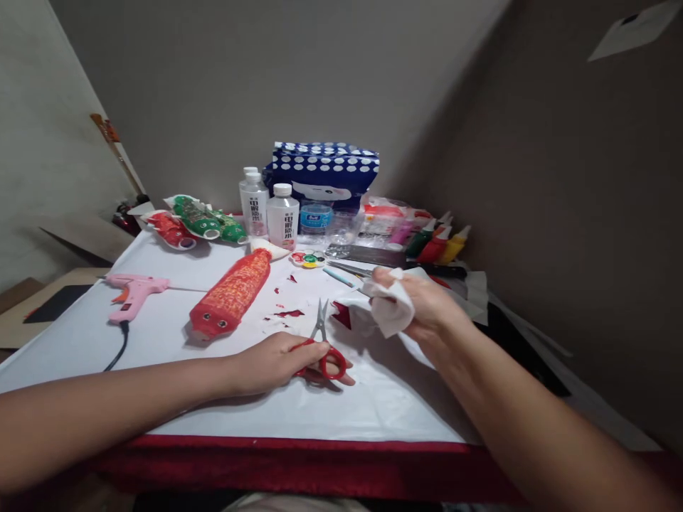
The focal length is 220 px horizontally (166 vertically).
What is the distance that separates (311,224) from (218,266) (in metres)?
0.233

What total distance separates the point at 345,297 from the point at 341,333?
0.282ft

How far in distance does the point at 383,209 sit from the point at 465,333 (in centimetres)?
41.3

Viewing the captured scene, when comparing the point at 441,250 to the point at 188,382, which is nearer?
the point at 188,382

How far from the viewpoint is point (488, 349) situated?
239mm

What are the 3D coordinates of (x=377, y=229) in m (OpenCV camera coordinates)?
(0.081, -0.086, 0.576)

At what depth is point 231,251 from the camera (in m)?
0.464

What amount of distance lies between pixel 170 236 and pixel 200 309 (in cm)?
27.9

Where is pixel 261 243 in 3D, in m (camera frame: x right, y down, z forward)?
(-0.161, -0.033, 0.424)

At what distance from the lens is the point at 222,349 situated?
257mm

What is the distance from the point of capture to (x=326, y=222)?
502 mm

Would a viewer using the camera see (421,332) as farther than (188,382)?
Yes

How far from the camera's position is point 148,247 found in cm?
43.4

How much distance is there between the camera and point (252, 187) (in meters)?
0.462

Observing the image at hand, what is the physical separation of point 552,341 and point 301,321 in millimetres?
335

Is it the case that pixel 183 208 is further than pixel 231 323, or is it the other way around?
pixel 183 208

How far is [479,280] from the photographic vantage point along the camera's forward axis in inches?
18.95

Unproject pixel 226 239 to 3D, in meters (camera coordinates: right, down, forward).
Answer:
(-0.263, -0.052, 0.469)

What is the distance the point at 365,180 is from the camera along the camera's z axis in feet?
1.548

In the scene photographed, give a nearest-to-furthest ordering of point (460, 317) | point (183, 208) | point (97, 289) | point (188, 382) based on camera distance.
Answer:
point (188, 382) < point (460, 317) < point (97, 289) < point (183, 208)

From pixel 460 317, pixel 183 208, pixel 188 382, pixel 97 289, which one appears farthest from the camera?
pixel 183 208

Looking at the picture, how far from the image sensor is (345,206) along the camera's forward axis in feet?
1.743

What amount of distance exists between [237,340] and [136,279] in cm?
23.3
